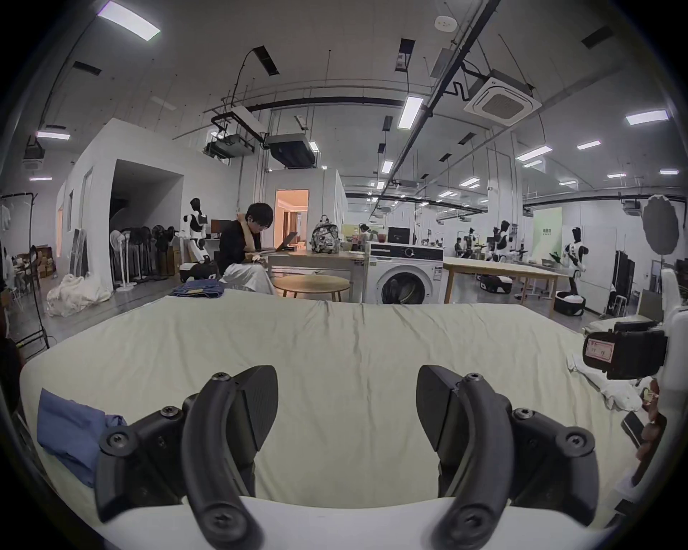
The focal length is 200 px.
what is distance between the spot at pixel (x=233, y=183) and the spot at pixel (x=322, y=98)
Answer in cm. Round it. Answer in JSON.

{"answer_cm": 389}

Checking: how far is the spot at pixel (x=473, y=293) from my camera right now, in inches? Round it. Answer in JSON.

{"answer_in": 159}

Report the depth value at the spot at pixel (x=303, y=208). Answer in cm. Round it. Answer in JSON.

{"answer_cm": 662}

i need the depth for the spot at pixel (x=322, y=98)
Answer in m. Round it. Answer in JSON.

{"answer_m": 3.03}

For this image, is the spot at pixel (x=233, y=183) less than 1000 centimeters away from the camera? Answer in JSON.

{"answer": true}

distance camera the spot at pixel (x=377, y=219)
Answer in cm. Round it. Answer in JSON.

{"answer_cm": 803}

